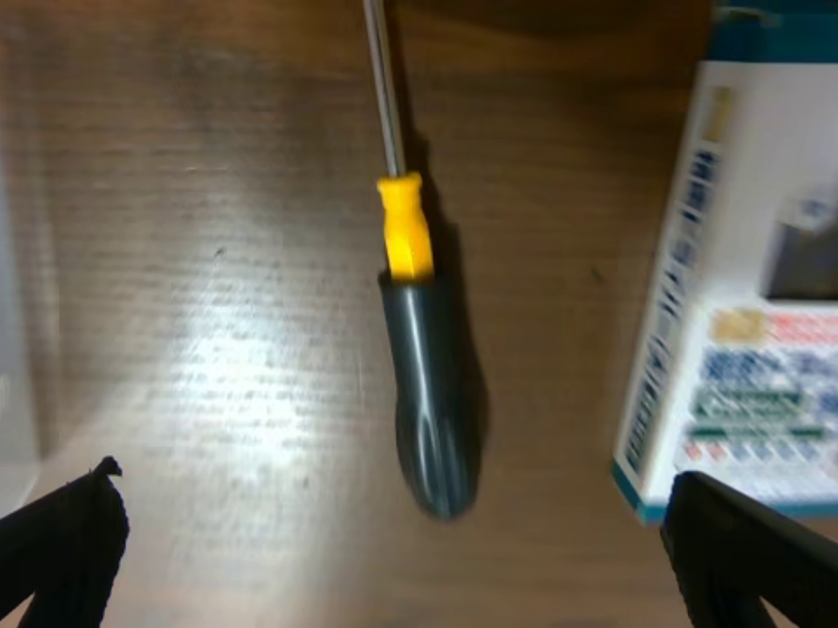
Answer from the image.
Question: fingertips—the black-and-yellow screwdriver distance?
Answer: 6.3 cm.

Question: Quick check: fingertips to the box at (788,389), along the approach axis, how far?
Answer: 5.2 cm.

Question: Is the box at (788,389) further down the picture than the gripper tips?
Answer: No.

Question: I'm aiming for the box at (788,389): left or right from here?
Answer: Right.

